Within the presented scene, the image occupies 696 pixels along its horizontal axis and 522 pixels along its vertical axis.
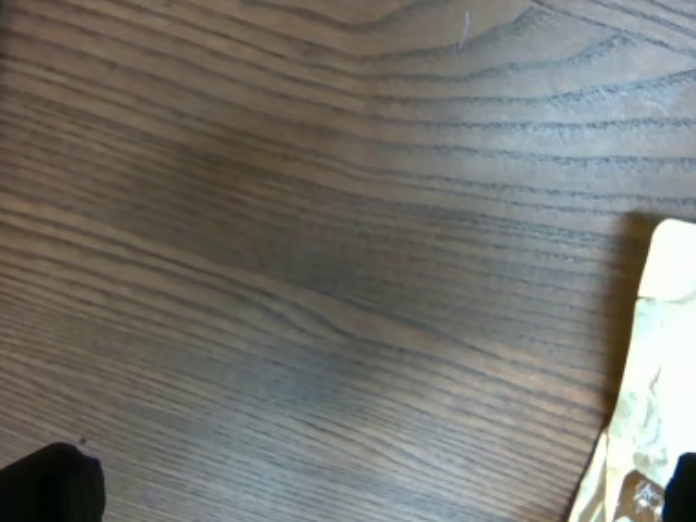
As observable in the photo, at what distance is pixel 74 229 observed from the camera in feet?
0.793

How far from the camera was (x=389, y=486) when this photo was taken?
0.825 feet

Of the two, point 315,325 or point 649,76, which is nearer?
point 649,76

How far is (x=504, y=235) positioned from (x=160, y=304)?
0.139 m

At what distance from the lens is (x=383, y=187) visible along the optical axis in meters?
0.223

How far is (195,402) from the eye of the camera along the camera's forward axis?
9.96 inches

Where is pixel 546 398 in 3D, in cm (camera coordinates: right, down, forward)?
(8.0, 5.5, 23.4)

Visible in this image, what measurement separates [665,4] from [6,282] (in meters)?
0.272

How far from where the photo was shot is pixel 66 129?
23.3 cm

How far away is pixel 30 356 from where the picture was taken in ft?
0.844

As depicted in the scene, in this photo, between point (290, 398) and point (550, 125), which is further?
point (290, 398)

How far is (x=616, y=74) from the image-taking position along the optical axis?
0.671 feet

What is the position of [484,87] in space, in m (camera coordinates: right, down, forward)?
(0.049, -0.062, 0.211)

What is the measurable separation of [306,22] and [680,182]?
147 millimetres

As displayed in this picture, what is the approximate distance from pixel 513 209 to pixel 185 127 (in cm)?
12.7

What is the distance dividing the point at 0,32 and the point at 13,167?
50mm

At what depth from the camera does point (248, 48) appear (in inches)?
8.58

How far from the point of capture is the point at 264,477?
25.8 cm

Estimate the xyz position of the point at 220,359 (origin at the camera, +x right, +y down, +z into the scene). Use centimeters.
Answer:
(-5.2, 4.1, 24.7)

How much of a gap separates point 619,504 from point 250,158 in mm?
205

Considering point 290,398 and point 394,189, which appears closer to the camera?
point 394,189
